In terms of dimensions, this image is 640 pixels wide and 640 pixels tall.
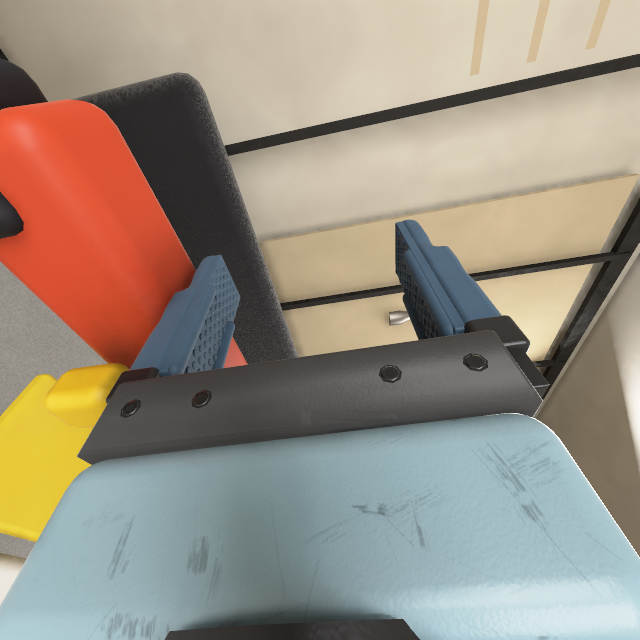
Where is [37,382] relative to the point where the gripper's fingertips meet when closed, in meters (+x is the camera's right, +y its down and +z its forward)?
(-0.156, 0.066, 0.012)

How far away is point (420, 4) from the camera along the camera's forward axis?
33.71 inches

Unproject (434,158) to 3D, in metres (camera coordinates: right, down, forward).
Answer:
(0.453, -0.639, 1.132)

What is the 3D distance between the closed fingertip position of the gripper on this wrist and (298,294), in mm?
1362

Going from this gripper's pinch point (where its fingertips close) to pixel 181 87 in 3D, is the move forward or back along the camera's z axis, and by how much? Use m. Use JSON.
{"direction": "forward", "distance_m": 0.690}

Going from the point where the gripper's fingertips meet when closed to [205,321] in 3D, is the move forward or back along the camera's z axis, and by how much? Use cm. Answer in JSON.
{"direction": "back", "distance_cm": 3.2}

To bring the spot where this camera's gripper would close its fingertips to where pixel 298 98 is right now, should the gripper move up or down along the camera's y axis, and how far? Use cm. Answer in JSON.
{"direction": "up", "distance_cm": 74.4}

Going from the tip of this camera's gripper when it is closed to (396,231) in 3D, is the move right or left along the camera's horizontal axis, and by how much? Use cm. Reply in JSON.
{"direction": "right", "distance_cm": 4.1}

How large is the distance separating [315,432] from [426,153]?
4.352ft

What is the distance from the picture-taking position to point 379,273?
1426 millimetres

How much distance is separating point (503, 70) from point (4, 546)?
1.730 m

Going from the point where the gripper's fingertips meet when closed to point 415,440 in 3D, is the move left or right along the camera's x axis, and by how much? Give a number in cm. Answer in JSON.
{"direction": "right", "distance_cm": 2.1}

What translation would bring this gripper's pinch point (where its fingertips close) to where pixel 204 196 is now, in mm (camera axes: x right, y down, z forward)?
(-414, -417, 886)

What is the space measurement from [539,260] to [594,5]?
2.880ft

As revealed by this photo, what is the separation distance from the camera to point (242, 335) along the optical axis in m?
1.510

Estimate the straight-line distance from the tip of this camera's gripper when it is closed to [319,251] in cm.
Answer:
122.4

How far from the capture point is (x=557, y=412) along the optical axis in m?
2.209

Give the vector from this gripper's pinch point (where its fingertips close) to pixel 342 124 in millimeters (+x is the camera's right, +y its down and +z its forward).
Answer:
(82, -644, 835)

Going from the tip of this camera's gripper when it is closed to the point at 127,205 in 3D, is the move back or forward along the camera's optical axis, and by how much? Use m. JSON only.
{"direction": "back", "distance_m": 0.047}

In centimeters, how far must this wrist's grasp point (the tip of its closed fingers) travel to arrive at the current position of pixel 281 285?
133.6
